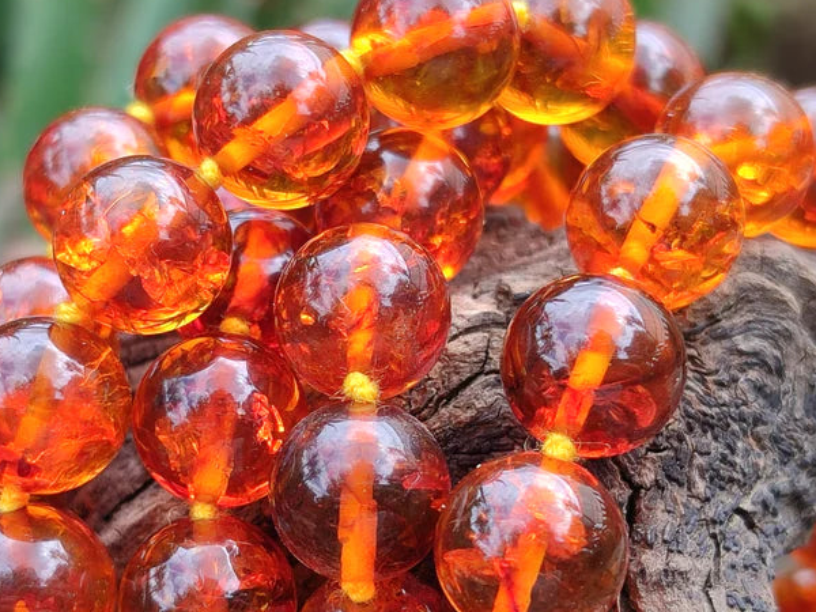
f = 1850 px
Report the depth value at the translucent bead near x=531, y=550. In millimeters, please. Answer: 113
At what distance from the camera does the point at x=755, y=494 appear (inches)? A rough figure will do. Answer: 5
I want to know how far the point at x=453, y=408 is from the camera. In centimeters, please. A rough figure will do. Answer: 13
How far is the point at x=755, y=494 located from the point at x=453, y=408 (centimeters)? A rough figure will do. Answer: 2
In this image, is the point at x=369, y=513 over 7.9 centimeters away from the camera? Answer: Yes
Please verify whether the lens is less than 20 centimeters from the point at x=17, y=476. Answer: Yes
